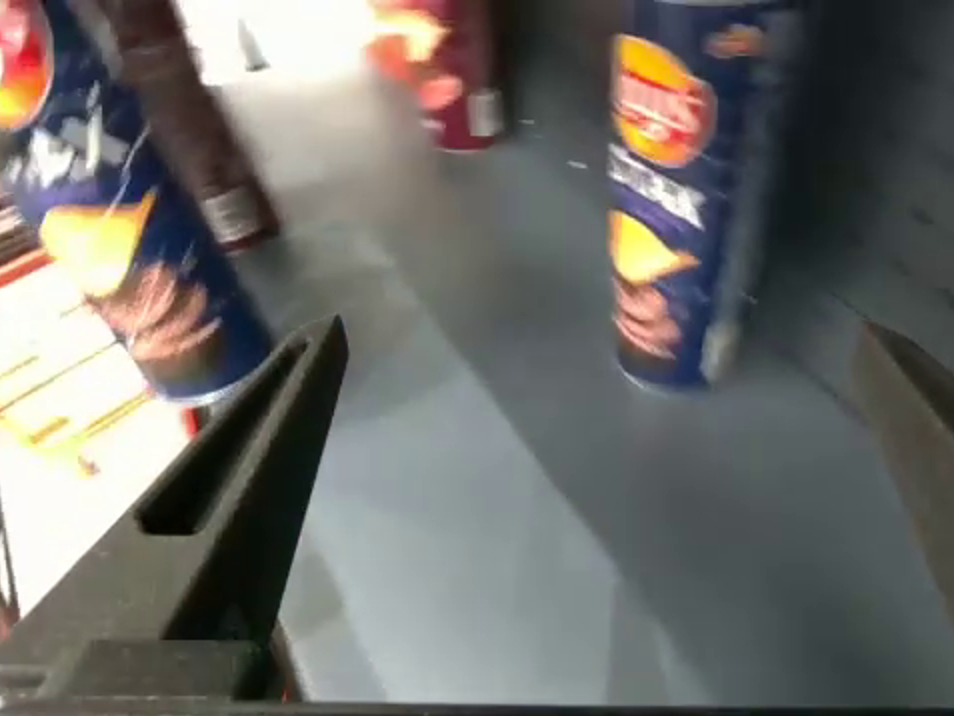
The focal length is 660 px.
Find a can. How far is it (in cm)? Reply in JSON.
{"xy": [707, 53], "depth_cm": 22.7}
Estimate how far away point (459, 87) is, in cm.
48.3
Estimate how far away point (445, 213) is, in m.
0.477
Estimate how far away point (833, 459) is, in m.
0.329
